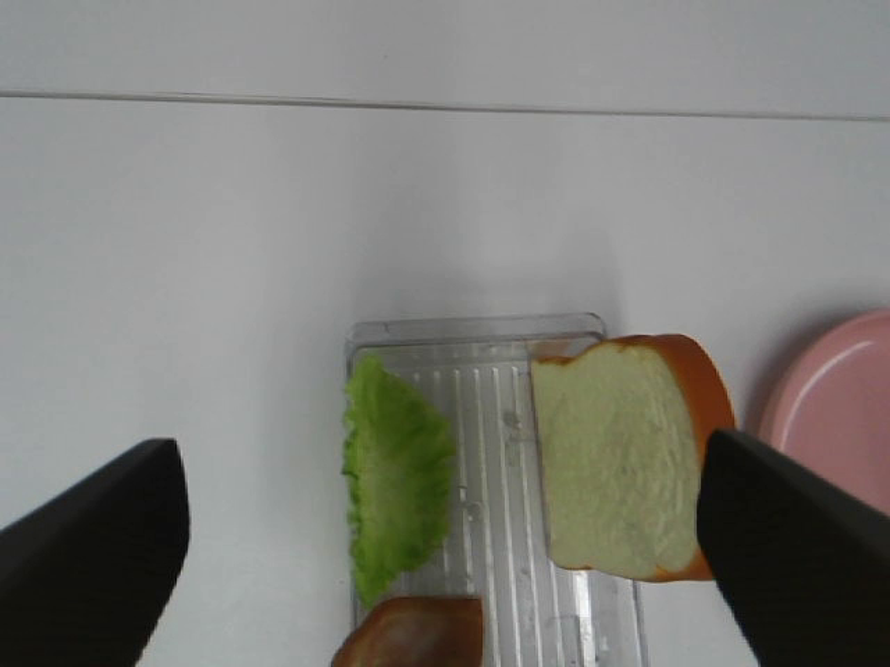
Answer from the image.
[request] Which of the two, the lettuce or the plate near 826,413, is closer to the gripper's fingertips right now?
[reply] the lettuce
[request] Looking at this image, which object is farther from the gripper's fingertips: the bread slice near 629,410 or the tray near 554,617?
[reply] the tray
